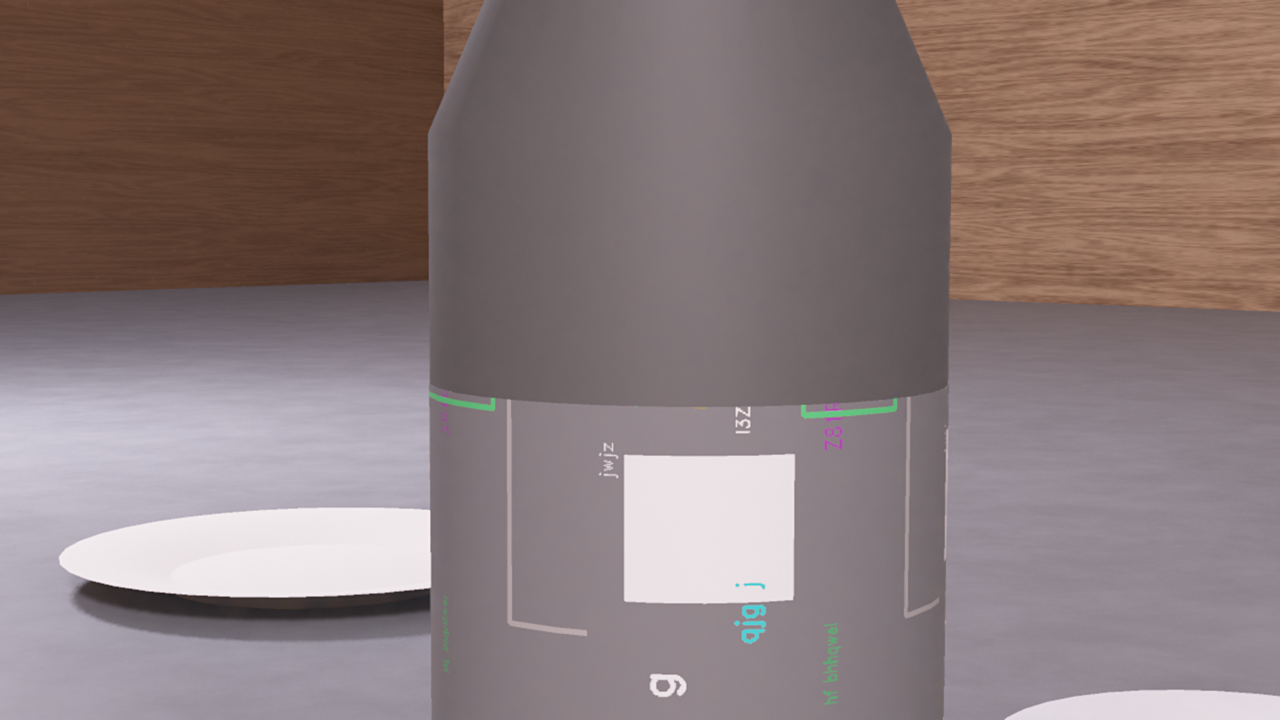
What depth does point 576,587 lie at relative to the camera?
0.242m

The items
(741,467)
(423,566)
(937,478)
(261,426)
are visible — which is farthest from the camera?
(261,426)

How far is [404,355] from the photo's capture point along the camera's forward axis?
7.492 feet

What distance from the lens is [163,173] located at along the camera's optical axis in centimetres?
421.0

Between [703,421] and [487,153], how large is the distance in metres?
0.046

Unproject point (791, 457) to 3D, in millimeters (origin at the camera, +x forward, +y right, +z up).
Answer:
(240, 20, -13)

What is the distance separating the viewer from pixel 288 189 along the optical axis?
4.470 m

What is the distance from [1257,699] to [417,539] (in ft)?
1.530

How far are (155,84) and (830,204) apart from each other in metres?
4.140

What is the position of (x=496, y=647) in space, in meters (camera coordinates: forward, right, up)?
(0.250, -0.019, -0.039)

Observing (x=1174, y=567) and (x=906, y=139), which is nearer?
(x=906, y=139)

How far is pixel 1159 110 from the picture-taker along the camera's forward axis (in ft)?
11.462

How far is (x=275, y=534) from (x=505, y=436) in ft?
2.433

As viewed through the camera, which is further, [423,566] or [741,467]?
[423,566]

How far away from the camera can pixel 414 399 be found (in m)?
1.746

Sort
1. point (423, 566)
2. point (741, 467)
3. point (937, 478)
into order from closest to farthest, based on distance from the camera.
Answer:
1. point (741, 467)
2. point (937, 478)
3. point (423, 566)

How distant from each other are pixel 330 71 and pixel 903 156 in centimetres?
442.2

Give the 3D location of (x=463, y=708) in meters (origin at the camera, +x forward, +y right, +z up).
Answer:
(0.257, -0.024, -0.048)

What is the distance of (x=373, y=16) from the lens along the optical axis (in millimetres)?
4635

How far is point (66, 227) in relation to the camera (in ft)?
13.244

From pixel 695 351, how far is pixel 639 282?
11 mm

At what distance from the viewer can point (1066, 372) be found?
2.058 m
